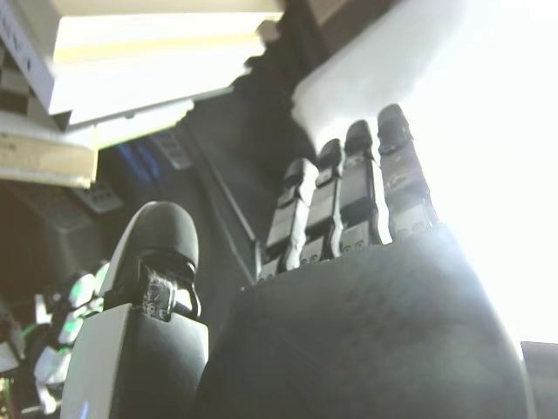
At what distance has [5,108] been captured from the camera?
0.178m

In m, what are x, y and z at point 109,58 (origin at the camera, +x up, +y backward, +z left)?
(0.094, -0.162, 0.108)

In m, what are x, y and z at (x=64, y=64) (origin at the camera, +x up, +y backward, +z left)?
(0.082, -0.146, 0.121)

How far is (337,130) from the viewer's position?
82.7 cm

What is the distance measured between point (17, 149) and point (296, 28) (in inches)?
51.88

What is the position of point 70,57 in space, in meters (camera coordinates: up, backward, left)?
(0.087, -0.147, 0.120)

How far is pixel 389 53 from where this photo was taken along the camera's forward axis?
0.643 metres

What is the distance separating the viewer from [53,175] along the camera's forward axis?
0.192 meters

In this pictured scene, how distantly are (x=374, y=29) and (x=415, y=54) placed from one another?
4.22 inches

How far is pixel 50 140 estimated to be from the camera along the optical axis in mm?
191

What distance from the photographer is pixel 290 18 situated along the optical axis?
1.231 metres

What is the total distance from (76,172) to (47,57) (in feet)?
0.268

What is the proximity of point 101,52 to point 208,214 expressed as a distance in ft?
2.698

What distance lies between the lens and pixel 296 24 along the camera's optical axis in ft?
4.028

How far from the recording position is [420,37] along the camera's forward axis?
597 millimetres

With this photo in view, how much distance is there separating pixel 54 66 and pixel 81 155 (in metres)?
0.075

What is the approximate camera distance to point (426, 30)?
0.585 meters
